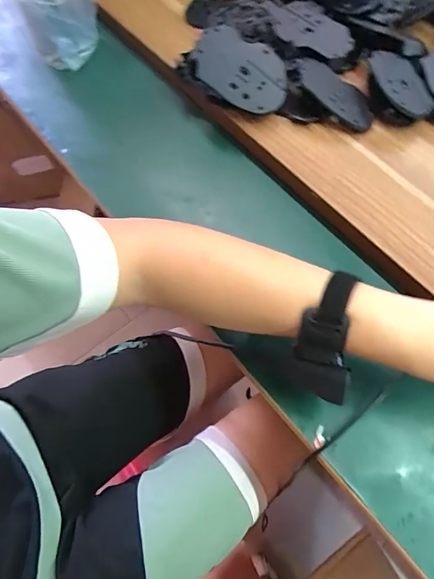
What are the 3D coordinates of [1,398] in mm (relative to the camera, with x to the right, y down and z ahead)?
(-265, 137, 518)

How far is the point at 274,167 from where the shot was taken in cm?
43.8

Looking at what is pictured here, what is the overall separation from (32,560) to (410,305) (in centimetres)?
44.2

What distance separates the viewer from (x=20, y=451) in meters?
0.469

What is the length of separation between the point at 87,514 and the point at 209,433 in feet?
0.525

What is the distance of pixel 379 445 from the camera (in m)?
0.325

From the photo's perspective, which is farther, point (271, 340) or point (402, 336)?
point (271, 340)

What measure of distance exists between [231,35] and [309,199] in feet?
0.650

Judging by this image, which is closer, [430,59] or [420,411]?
[420,411]

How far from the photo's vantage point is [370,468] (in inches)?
12.67

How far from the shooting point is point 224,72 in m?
0.423

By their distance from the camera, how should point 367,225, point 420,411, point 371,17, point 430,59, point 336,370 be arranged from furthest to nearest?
point 371,17 > point 430,59 > point 367,225 > point 420,411 > point 336,370

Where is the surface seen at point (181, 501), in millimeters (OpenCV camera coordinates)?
(-38, 242, 446)

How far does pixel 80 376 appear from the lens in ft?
1.755

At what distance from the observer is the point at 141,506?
0.453m

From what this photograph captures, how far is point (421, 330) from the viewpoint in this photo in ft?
0.847

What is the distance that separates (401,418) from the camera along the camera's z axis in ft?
1.073

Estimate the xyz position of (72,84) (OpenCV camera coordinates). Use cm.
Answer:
(-18.8, -27.2, 53.5)

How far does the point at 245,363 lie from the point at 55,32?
468mm

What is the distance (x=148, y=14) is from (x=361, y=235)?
0.432 meters

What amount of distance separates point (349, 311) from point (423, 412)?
0.473 feet

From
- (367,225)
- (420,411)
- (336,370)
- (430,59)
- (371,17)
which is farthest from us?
(371,17)

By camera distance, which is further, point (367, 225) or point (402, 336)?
point (367, 225)
